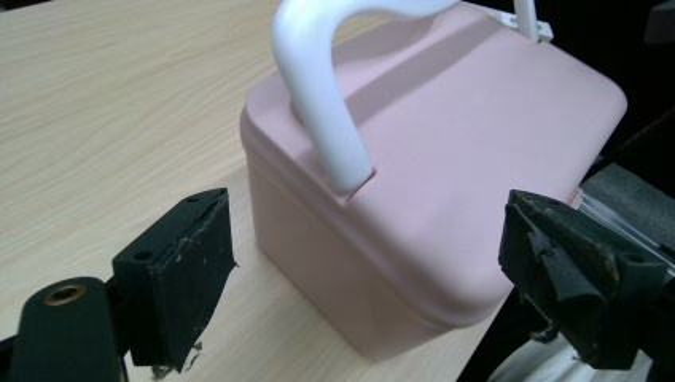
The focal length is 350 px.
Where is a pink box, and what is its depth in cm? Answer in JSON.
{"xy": [486, 115], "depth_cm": 18.4}
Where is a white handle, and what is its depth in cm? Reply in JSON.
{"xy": [308, 19], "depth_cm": 12.0}
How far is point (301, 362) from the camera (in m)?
0.24
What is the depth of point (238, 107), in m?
0.37
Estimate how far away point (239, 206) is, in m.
0.30
